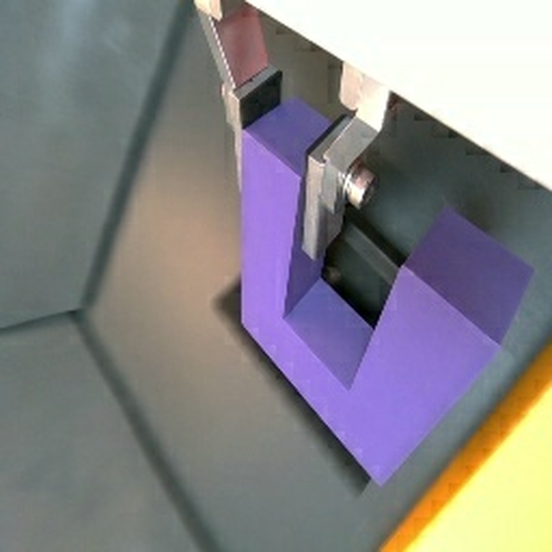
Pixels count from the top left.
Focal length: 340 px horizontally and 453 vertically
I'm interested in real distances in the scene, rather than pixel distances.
the point at <382, 173> / the point at <249, 29> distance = 11.9cm
distance from camera to the point at <339, 387> = 15.6cm
3D distance between the point at <346, 471> and the point at <438, 318> = 13.5cm
the point at <346, 471> or the point at <438, 318> farther away = The point at <346, 471>
nearer of the point at <249, 29> and the point at <59, 171> = The point at <249, 29>
